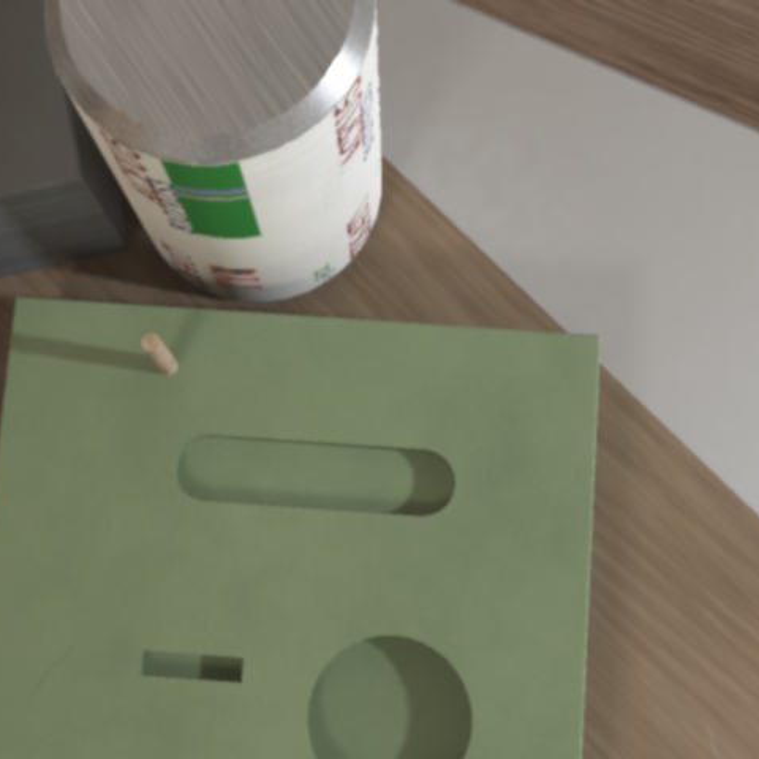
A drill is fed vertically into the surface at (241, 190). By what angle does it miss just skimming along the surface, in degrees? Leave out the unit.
0
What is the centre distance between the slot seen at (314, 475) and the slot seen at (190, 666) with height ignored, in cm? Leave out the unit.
5.4
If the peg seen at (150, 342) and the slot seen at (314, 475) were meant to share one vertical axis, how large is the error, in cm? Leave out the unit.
4.5
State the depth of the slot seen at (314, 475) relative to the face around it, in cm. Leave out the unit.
0.5
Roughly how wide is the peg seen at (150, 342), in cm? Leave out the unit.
0.4
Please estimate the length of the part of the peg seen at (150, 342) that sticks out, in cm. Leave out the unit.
2.9
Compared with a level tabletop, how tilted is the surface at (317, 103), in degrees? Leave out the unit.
45
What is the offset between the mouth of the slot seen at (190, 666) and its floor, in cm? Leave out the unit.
0.5
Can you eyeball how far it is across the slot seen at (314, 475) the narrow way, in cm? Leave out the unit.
1.6
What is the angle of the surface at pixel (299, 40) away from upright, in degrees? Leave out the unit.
90
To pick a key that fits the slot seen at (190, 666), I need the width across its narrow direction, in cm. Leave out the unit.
0.6
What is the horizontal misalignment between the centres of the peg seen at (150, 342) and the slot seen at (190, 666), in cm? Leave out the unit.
7.3
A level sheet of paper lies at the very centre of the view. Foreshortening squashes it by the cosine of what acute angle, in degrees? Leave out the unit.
11
